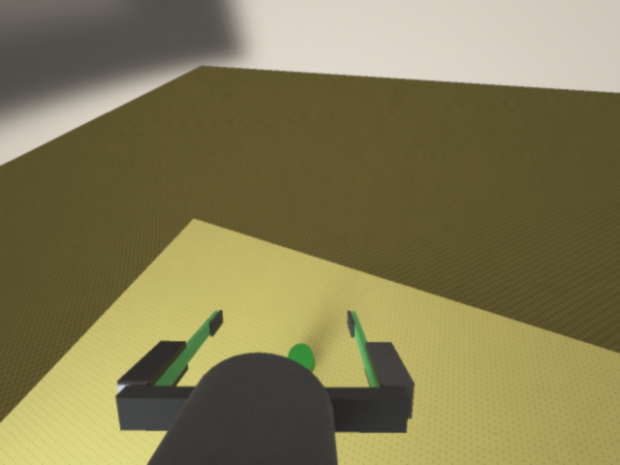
fingertips to the cylinder @ x=302, y=356 (inches) ... 0.2 to the right, 6.8 down, 7.2 forward
fingertips to the spot at x=485, y=425 (inches) ... 11.7 to the right, 10.7 down, 6.0 forward
fingertips to the spot at x=477, y=359 (inches) ... 12.8 to the right, 8.1 down, 8.6 forward
fingertips to the spot at x=487, y=415 (inches) ... 12.1 to the right, 10.3 down, 6.4 forward
